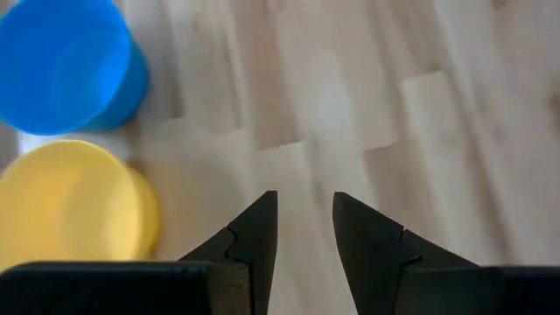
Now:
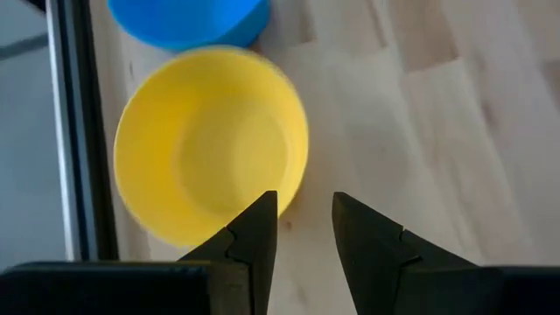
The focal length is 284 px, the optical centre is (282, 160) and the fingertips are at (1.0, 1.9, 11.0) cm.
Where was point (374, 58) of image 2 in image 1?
[231, 135]
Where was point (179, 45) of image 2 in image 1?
[52, 128]
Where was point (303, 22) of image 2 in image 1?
[175, 96]
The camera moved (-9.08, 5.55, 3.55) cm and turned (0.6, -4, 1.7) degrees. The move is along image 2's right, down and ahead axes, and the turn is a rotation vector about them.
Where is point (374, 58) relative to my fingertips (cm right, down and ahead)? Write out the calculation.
In image 1: (231, 135)
Lens distortion: small
Corrected for the turn = (231, 135) rotated by (-0.6, 4, -1.7) degrees = (251, 139)
Parallax in x = 251 − 374 = -123 px
Pixels from centre = 251 − 282 = -31 px
Depth = (focal length × move right − pixels from centre × move ahead) / parallax = (284 × (-9.08) − (-31) × 3.55) / (-123) = (-2578.72 − (-110.05)) / (-123) = -2468.67 / (-123) = 20.1 cm
Right of the camera = (x − centre x) × depth / focal length = (374 − 282) × 20.1 / 284 = 6.5 cm
Down from the camera = (y − centre y) × depth / focal length = (58 − 160) × 20.1 / 284 = -7.2 cm
From the fingertips = (right, down, depth) − fingertips = (6.5, -7.2, 20.1) − (1.0, 1.9, 11.0) = (5.5, -9.1, 9.1) cm
Is that point where the fingertips would close? no
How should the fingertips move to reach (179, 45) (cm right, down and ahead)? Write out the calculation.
In image 1: (52, 128)
Lens distortion: small
Corrected for the turn = (52, 128) rotated by (-0.6, 4, -1.7) degrees = (83, 139)
Parallax in x = 83 − 179 = -96 px
Pixels from centre = 83 − 282 = -199 px
Depth = (focal length × move right − pixels from centre × move ahead) / parallax = (284 × (-9.08) − (-199) × 3.55) / (-96) = (-2578.72 − (-706.45)) / (-96) = -1872.27 / (-96) = 19.5 cm
Right of the camera = (x − centre x) × depth / focal length = (179 − 282) × 19.5 / 284 = -7.1 cm
Down from the camera = (y − centre y) × depth / focal length = (45 − 160) × 19.5 / 284 = -7.9 cm
From the fingertips = (right, down, depth) − fingertips = (-7.1, -7.9, 19.5) − (1.0, 1.9, 11.0) = (-8.1, -9.8, 8.5) cm
Is that point where the fingertips would close? no
